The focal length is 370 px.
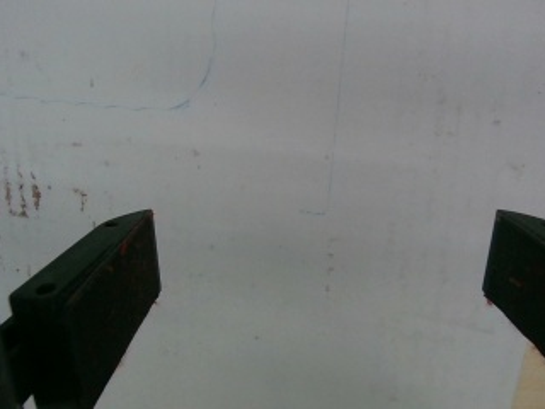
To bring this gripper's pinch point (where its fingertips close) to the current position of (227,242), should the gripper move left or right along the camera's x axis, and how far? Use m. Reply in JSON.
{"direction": "left", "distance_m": 0.040}

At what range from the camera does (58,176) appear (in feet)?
0.78

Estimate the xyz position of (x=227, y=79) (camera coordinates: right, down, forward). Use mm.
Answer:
(-24, -69, 204)

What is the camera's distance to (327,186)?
0.21 metres

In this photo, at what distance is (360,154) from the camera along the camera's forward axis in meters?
0.20

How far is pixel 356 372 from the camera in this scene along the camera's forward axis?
0.747 ft

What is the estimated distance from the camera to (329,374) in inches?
9.11

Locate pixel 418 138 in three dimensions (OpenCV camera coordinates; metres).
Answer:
(0.076, -0.034, 0.191)

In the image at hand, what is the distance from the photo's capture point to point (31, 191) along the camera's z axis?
0.801 ft

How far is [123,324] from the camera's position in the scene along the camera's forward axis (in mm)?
75

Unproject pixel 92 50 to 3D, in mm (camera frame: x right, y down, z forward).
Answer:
(-103, -89, 215)

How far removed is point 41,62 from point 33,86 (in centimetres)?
1.6

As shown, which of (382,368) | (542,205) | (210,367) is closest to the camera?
(542,205)

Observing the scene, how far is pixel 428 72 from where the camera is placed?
0.601ft

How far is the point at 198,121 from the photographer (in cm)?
21.2

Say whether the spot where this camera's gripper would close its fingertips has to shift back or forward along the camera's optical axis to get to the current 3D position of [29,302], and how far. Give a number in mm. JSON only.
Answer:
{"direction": "back", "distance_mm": 54}

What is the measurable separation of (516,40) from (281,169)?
0.13 m

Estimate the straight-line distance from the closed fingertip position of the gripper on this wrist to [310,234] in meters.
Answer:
0.10

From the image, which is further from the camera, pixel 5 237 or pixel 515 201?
pixel 5 237

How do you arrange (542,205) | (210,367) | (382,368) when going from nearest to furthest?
(542,205)
(382,368)
(210,367)

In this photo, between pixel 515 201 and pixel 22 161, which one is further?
pixel 22 161

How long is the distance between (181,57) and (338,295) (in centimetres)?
16.3

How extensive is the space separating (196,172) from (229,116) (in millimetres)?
38

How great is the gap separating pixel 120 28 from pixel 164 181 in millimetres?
89

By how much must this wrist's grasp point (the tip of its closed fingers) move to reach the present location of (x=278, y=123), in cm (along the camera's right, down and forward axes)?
(-0.9, -5.1, 9.1)

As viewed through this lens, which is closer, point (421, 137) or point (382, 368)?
point (421, 137)

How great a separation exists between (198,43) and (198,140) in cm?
5.2
